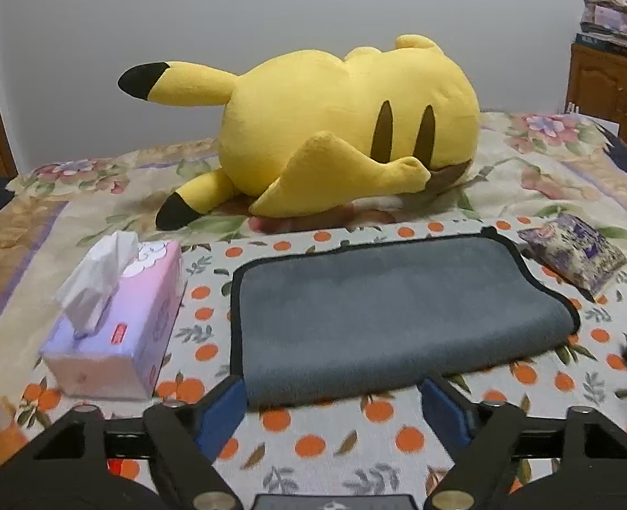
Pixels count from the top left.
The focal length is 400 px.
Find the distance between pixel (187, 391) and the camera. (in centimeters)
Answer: 30 centimeters
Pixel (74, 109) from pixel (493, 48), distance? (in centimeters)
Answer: 176 centimeters
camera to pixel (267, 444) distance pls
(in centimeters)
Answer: 26 centimeters
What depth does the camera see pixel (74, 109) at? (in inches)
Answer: 54 inches
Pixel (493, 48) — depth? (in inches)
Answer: 56 inches
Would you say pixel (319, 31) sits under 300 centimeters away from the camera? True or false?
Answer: True
